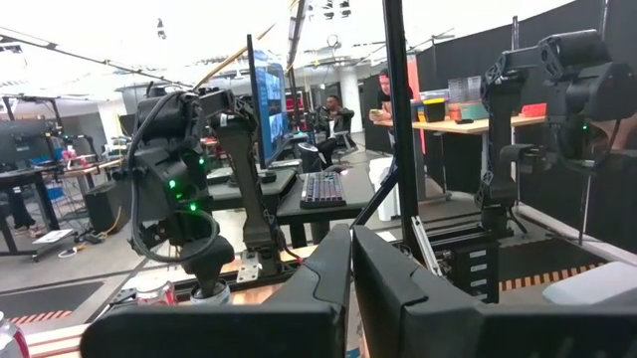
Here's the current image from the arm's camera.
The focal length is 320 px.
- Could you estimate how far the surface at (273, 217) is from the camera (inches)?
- About 30.8 inches
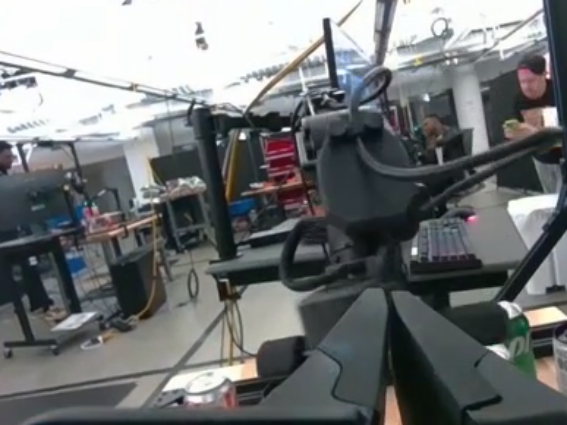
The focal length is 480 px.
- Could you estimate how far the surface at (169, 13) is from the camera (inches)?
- About 178.3 inches
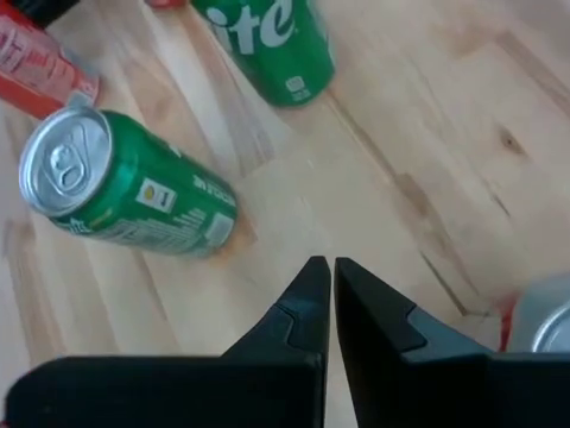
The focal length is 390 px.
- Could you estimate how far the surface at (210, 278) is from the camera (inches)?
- About 11.0 inches
